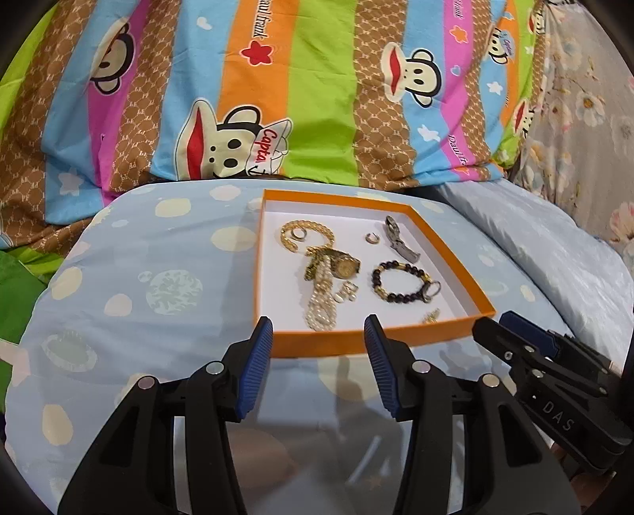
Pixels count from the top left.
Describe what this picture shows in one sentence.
A two-jawed black gripper reaches towards a shallow orange-rimmed tray of jewellery on a pale blue spotted cloth, with a colourful striped monkey-print fabric behind it.

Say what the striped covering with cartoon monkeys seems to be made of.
Fabric

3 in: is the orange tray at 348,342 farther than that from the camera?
yes

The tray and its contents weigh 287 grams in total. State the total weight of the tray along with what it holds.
The tray and its contents weigh 287 grams in total.

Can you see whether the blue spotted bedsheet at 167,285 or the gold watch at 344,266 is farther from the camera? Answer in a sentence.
In this photo, of the blue spotted bedsheet at 167,285 and the gold watch at 344,266, the more distant one is the gold watch.

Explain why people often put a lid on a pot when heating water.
A lid keeps heat and steam in, so the water boils sooner and uses less energy.

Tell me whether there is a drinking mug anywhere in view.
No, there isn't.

